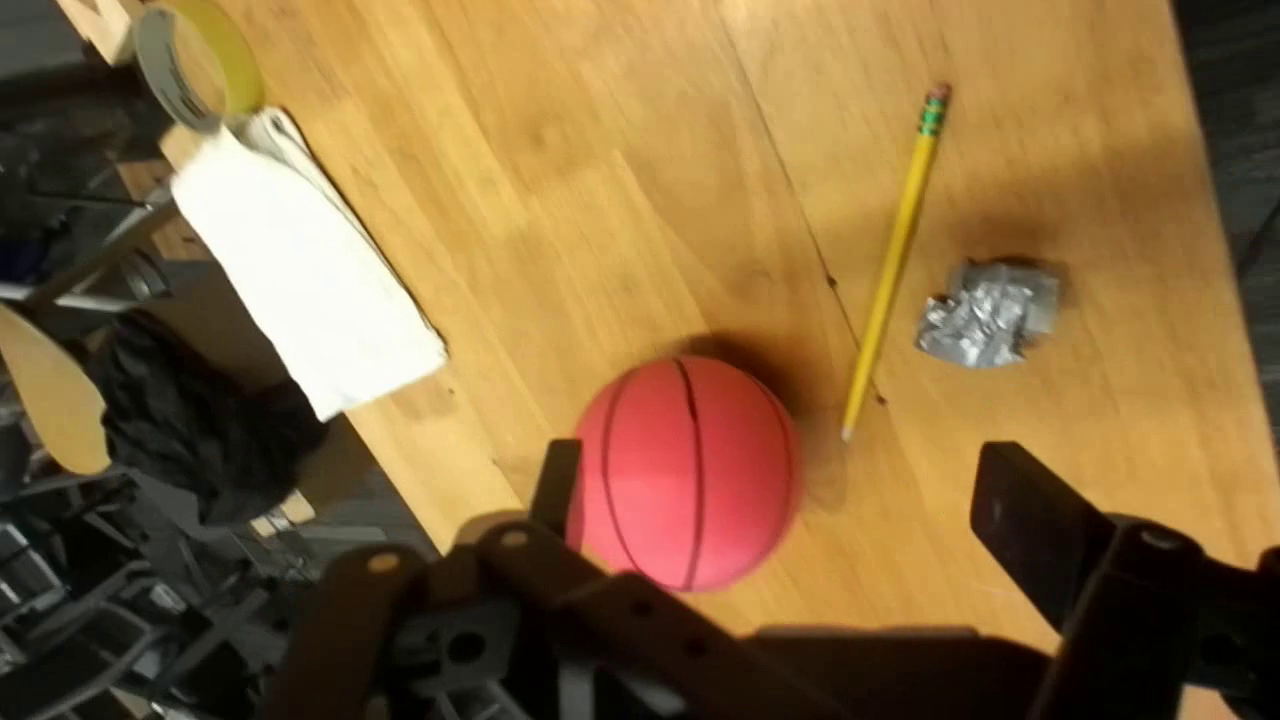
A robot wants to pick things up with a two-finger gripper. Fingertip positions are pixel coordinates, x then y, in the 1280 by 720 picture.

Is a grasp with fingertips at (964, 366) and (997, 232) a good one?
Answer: Yes

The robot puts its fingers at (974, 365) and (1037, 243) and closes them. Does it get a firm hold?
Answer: Yes

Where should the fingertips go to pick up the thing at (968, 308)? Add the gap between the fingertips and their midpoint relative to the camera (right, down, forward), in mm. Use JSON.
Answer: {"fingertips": [[902, 287], [1080, 326]], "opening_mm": 70, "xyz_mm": [145, -25, 309]}

